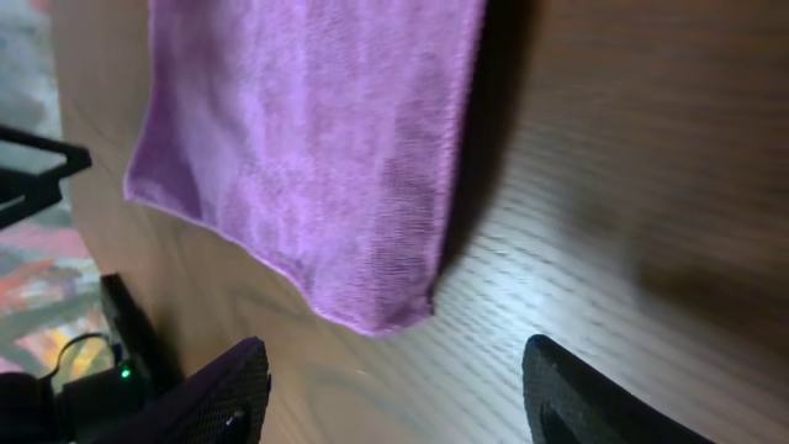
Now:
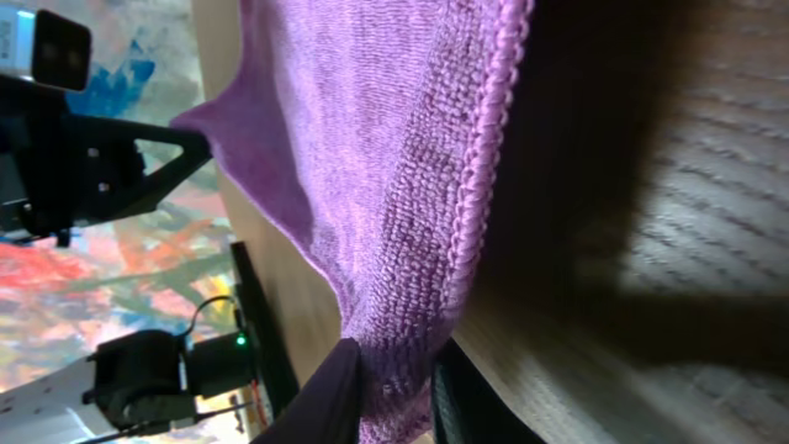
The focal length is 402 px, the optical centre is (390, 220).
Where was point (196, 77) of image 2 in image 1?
[44, 98]
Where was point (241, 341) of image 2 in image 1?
[125, 373]
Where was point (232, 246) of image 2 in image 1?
[103, 278]
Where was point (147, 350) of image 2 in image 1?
[0, 397]
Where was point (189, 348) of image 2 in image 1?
[56, 391]
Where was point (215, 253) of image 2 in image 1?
[55, 301]
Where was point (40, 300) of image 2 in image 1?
out of view
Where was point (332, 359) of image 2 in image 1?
on the gripper
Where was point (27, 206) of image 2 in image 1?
out of view
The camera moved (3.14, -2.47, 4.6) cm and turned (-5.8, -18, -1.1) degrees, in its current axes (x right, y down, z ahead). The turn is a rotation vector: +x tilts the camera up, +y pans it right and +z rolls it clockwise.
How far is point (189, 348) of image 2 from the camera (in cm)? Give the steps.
Match in image 1: (56, 391)
Lens distortion: small
Without the rotation = (56, 391) rotated by (5.8, 18, 1.1) degrees = (234, 316)
Parallax in x = 234 − 189 = 45 px
Pixels from centre = 234 − 390 = -156 px
Depth = (focal length × move right − pixels from centre × move ahead) / parallax = (402 × 3.14 − (-156) × 4.6) / 45 = (1262.28 − (-717.6)) / 45 = 1979.88 / 45 = 44.0 cm
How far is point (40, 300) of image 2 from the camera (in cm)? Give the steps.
Match in image 1: out of view, so can't triangulate
Depth ≈ 114.4 cm
